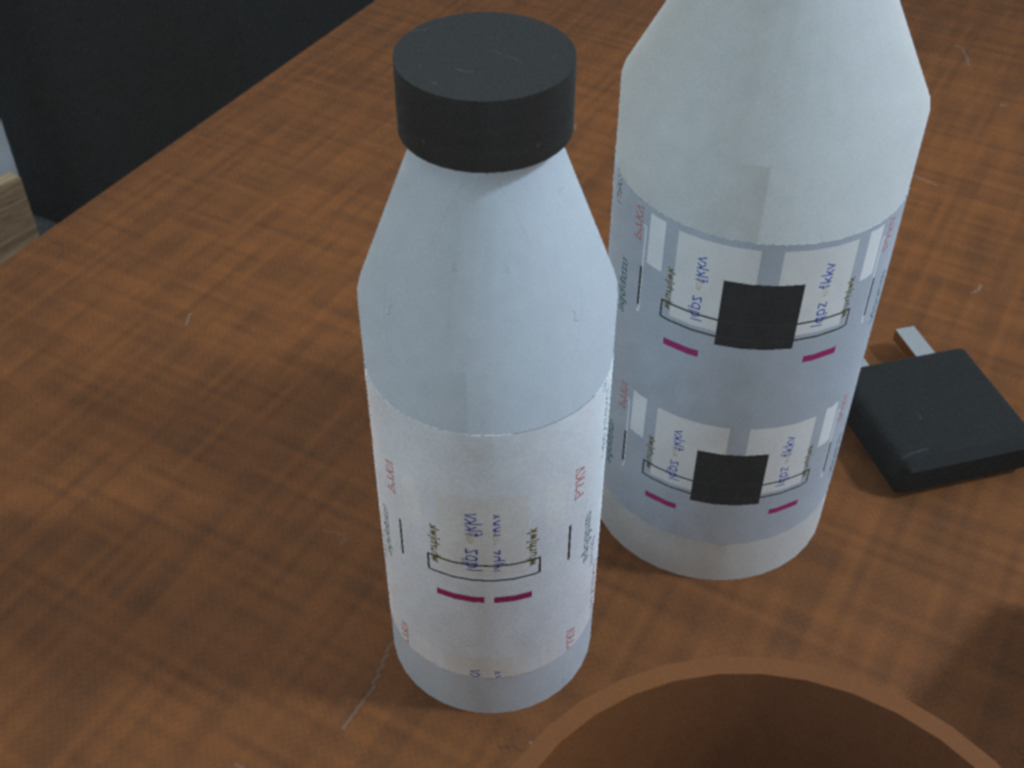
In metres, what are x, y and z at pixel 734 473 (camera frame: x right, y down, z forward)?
(0.053, 0.021, 0.288)

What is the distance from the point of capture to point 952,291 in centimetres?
40.3

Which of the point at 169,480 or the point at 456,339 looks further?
the point at 169,480

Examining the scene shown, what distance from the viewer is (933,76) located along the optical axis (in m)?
0.508

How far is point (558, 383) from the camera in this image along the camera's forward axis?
0.219 metres

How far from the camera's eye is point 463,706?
0.940ft

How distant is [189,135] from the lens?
1.550ft

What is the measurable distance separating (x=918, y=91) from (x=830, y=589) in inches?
5.24

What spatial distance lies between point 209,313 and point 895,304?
22.4 centimetres

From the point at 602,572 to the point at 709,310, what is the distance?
91 millimetres

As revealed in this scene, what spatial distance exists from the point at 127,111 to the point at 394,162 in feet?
3.450

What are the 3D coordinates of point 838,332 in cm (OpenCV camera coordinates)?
(7.1, -1.1, 26.4)

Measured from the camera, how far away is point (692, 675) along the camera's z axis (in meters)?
0.178

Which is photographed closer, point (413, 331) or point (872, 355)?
point (413, 331)

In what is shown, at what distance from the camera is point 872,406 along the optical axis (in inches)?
13.55

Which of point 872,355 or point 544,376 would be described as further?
point 872,355

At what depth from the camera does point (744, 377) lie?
0.875ft

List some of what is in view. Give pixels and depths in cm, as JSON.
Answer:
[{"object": "plug", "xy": [933, 418], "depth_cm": 34.1}]
